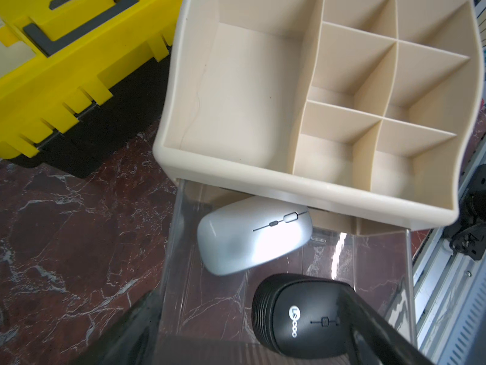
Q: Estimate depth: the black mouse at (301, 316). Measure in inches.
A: About 6.5 in
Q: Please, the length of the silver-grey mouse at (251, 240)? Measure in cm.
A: About 10.7 cm
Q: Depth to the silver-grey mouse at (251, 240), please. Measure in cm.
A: About 18.0 cm
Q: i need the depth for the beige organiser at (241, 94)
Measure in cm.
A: About 17.3 cm
